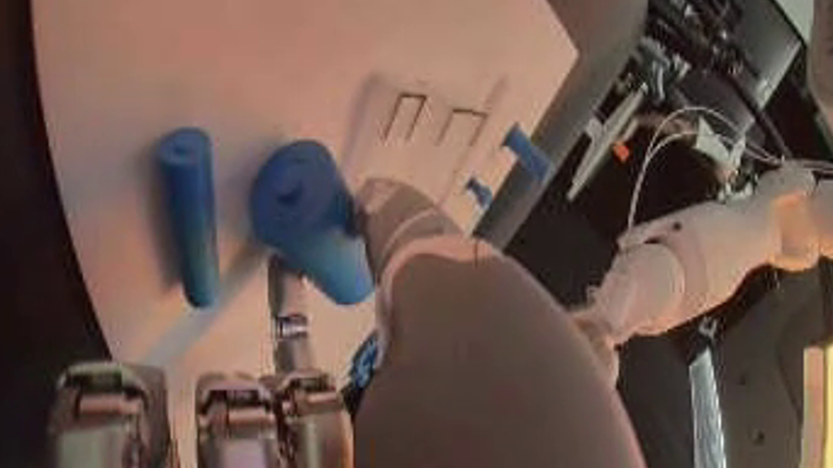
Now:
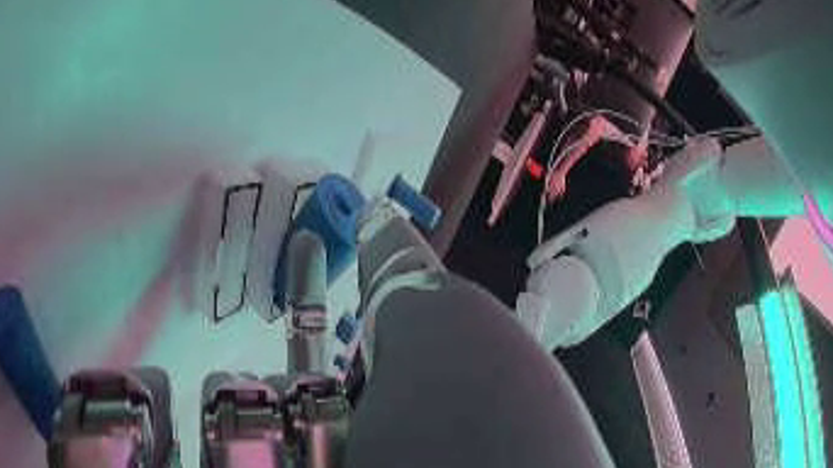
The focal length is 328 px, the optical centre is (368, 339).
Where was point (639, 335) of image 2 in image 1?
[700, 353]
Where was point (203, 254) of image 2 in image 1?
[358, 152]
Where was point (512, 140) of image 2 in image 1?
[603, 117]
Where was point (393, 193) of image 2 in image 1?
[509, 141]
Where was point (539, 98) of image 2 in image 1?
[635, 79]
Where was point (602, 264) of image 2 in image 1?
[691, 262]
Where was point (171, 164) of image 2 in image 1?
[353, 53]
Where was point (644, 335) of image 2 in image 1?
[705, 354]
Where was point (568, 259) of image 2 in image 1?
[659, 248]
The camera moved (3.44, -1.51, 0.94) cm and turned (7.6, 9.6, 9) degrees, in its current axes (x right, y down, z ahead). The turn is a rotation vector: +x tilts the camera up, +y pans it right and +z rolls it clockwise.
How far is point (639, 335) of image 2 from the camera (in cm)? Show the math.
Same point in image 1: (700, 353)
Lens distortion: too large to triangulate
Depth ≈ 232.1 cm
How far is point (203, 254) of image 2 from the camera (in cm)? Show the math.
Same point in image 1: (358, 152)
Lens distortion: too large to triangulate
Depth ≈ 13.0 cm
